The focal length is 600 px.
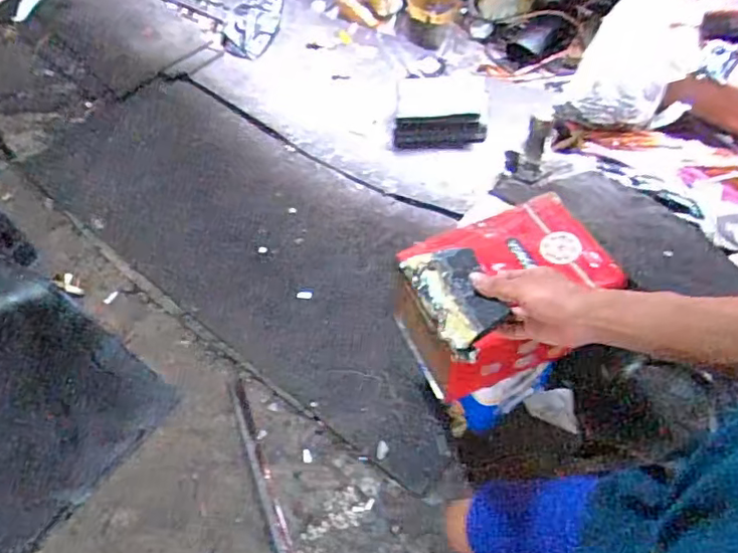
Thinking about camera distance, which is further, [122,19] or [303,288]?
[122,19]

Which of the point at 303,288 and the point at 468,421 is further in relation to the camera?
the point at 303,288

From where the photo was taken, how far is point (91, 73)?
2241 mm

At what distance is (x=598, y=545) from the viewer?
68.6 centimetres

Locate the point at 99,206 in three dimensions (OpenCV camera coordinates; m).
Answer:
(-0.839, -0.217, 1.827)

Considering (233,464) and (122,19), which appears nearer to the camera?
(233,464)

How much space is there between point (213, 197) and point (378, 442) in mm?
943

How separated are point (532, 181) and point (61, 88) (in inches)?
66.60

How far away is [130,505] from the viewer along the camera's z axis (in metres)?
1.379

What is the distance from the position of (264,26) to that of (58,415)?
1.503 m

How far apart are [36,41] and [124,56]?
523 millimetres

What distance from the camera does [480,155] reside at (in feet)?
5.980

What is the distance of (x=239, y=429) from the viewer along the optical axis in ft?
4.813

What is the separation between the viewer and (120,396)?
1526 mm

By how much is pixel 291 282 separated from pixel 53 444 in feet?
2.408

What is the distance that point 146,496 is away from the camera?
1.392m

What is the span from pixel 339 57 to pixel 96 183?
92.0 cm

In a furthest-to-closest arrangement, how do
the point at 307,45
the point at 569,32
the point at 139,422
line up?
the point at 307,45 > the point at 569,32 > the point at 139,422

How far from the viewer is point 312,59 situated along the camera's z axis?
83.08 inches

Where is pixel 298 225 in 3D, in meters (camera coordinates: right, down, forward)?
(-0.214, -0.152, 1.787)

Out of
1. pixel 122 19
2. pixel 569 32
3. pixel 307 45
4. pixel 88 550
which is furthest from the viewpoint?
pixel 122 19

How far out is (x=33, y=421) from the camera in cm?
150.4

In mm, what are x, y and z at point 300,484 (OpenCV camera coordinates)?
(-159, 477, 1362)
